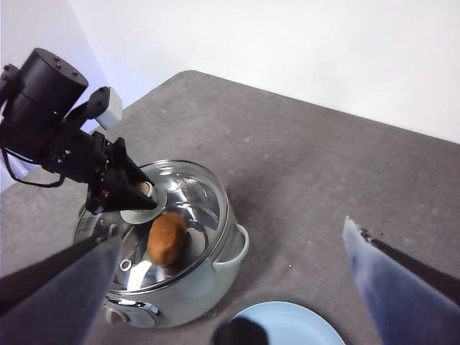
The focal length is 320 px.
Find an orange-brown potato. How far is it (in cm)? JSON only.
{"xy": [168, 238], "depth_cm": 50.9}
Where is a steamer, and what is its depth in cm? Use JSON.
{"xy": [204, 284], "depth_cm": 45.5}
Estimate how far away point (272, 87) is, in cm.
92.1
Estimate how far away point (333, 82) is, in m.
0.784
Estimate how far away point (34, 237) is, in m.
0.682
